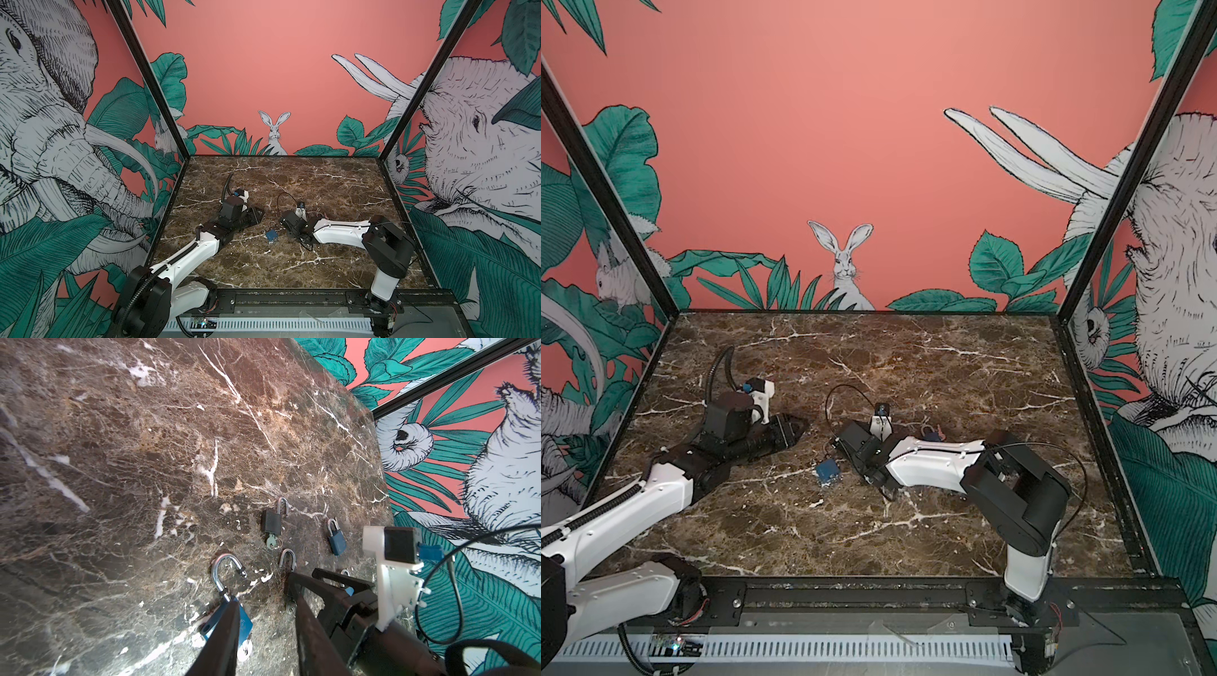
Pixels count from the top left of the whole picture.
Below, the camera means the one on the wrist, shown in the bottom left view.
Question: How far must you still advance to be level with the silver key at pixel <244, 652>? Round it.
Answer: ~6 centimeters.

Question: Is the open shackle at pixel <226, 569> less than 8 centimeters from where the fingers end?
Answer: No.

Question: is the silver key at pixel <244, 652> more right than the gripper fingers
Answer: No.

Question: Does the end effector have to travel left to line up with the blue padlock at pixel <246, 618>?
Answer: Yes.

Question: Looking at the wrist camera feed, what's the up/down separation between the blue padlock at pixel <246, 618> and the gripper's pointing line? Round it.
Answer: Down: 11 centimeters.

